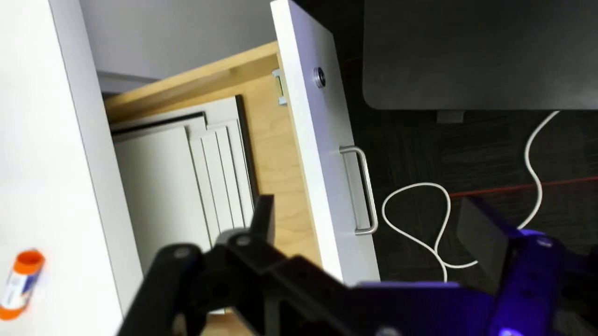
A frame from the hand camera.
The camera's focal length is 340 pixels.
pixel (4, 237) distance to camera:
48.9 cm
farther object (pixel (147, 32) | pixel (466, 218)):
pixel (147, 32)
pixel (433, 47) / pixel (466, 218) distance:
22.2 cm
pixel (181, 234) z-depth:
53.6 cm
